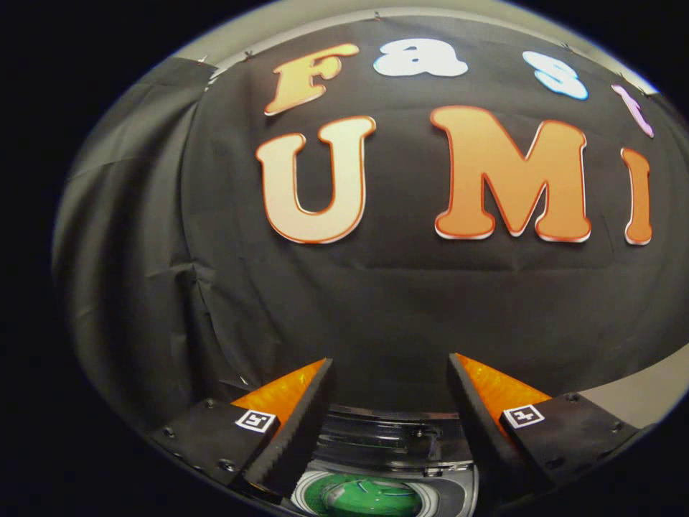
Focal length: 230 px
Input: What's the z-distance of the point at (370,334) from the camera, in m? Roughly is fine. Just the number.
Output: 0.55
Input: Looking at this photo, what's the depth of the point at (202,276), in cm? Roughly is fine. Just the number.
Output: 62
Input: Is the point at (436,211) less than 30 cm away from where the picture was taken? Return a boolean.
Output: False
